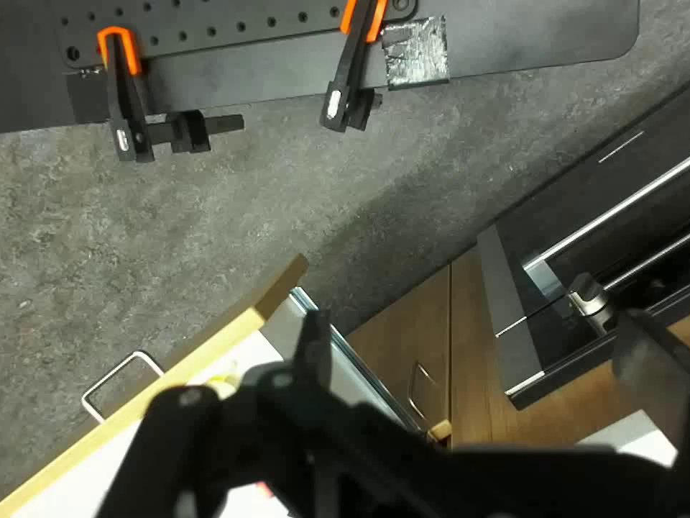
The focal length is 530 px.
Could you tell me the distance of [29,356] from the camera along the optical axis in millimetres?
1583

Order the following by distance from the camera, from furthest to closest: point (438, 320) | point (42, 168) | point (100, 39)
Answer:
point (42, 168), point (438, 320), point (100, 39)

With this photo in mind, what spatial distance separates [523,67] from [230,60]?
9.37 inches

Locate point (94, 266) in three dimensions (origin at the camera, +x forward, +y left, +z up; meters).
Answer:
(1.446, 0.670, -0.020)

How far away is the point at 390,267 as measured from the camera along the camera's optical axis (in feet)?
4.213

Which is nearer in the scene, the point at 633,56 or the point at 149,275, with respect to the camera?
the point at 633,56

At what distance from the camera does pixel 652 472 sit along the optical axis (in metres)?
0.087

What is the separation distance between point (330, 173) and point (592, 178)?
60.7cm

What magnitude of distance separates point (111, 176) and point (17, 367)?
69.3cm

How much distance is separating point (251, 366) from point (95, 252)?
1114 mm

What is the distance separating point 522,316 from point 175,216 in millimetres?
991

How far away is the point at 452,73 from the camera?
1.346ft

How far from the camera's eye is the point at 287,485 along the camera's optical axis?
0.113 metres

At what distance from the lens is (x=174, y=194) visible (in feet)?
4.393

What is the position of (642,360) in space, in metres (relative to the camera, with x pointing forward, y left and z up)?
(0.138, -0.080, -0.027)

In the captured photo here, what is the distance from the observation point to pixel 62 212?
1.414 m

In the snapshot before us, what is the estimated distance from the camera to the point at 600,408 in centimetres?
43.6

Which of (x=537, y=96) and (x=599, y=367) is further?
(x=537, y=96)

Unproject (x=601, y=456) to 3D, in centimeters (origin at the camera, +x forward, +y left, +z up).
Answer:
(9.3, -4.6, -3.5)

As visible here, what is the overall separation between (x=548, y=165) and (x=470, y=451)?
1153 millimetres

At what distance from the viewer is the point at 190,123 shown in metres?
0.521

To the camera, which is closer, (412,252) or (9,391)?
(412,252)

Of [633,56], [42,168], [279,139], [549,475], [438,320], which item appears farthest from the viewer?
[42,168]
